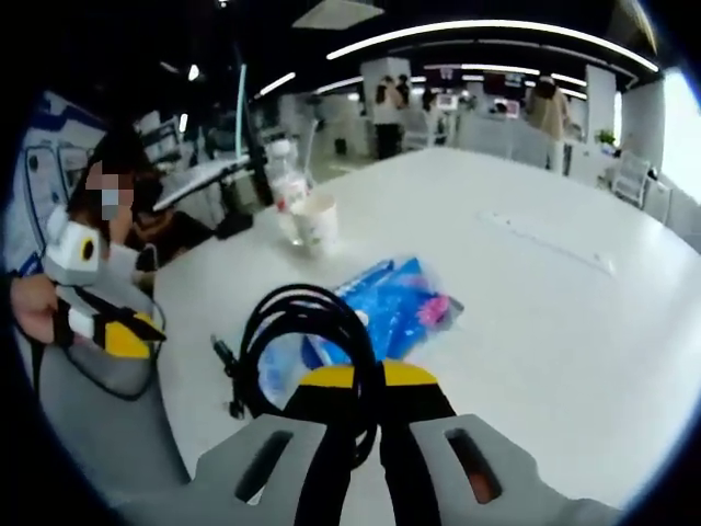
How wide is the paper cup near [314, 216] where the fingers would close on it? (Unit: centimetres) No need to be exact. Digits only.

6

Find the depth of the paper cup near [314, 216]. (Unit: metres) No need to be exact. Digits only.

0.30

